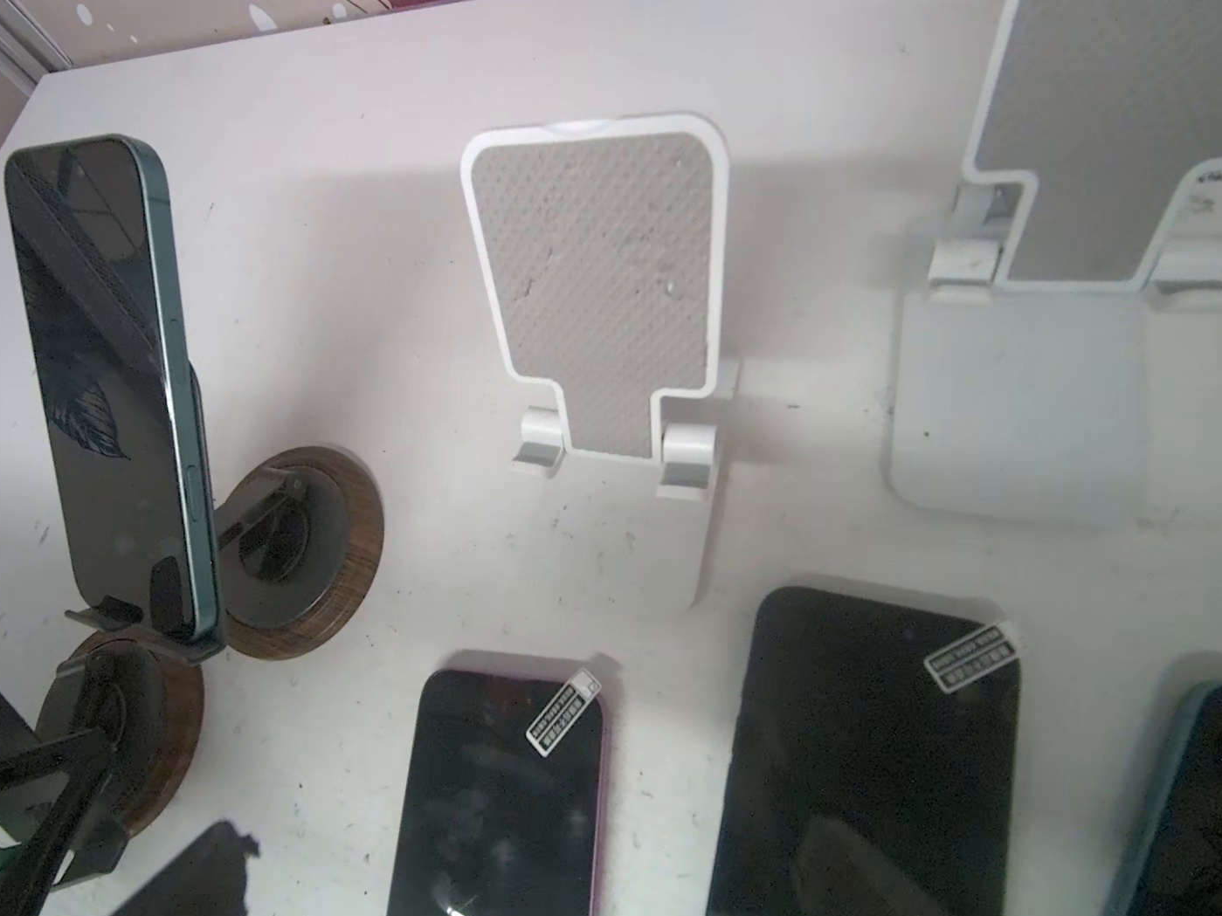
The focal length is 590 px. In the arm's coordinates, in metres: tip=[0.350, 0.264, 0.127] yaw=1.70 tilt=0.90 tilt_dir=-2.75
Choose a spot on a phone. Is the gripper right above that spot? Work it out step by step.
Phone: at (86, 190)
Where the gripper would land: (629, 809)
Gap right in the picture ≈ -0.128 m
Gap up in the picture ≈ 0.160 m
Picture right, in the arm's axes = (cos(yaw), sin(yaw)) = (cos(1.70), sin(1.70)) = (-0.129, 0.992)
Picture up, in the arm's axes = (-sin(yaw), cos(yaw)) = (-0.992, -0.129)
Move = gap right * picture right + gap up * picture up = -0.128 * (-0.129, 0.992) + 0.160 * (-0.992, -0.129) = (-0.142, -0.148) m
New position = tip + move = (0.350, 0.264) + (-0.142, -0.148) = (0.208, 0.116) m
Length of the move = sqrt((-0.142)^2 + (-0.148)^2) = 0.205 m
Lined up (within 0.02 m)? 0.205 >= 0.02, so no
